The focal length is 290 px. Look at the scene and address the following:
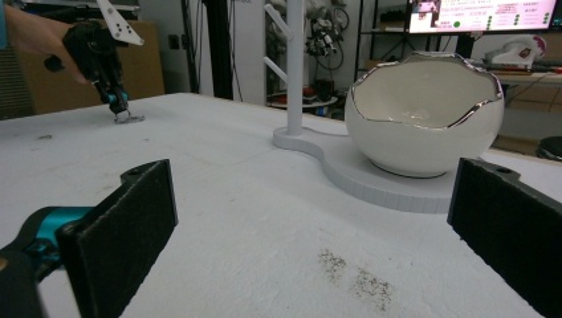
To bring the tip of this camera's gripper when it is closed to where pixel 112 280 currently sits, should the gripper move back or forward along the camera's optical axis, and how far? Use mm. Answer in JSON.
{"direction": "back", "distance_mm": 54}

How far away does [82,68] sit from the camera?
0.445 meters

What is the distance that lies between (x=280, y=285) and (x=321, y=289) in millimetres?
24

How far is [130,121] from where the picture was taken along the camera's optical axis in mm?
501

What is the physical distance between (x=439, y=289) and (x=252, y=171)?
20.1 centimetres

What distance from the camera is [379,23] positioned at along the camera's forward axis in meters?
2.934

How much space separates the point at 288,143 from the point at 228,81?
4.232 feet

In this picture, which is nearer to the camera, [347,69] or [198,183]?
[198,183]

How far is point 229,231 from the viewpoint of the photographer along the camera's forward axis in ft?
0.708

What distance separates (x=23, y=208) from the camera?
248mm

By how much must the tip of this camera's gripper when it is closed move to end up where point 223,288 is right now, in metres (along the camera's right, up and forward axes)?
(-0.042, -0.069, 0.054)

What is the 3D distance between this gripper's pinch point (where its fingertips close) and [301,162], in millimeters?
221

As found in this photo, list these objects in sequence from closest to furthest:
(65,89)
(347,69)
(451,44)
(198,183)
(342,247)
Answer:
(342,247) < (198,183) < (65,89) < (451,44) < (347,69)

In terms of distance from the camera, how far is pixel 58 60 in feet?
1.514

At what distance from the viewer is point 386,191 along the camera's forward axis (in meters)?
0.242

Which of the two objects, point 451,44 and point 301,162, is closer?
point 301,162

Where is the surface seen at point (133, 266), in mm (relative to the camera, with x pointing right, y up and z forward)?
(-34, -25, 66)

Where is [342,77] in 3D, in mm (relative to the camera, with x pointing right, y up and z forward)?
(730, 955, 3388)

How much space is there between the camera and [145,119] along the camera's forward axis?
510 mm

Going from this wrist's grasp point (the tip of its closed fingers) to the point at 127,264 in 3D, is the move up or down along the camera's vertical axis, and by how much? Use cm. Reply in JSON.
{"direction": "down", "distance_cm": 1.7}

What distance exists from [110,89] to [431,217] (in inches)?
19.83

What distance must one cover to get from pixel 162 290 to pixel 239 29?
2.518 metres

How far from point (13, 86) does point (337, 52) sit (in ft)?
9.407

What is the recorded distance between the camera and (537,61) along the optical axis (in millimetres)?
1309

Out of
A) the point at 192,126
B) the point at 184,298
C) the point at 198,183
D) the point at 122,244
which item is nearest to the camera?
the point at 122,244

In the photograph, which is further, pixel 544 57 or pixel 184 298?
pixel 544 57

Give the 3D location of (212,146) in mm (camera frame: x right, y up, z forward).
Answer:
(-91, 16, 386)
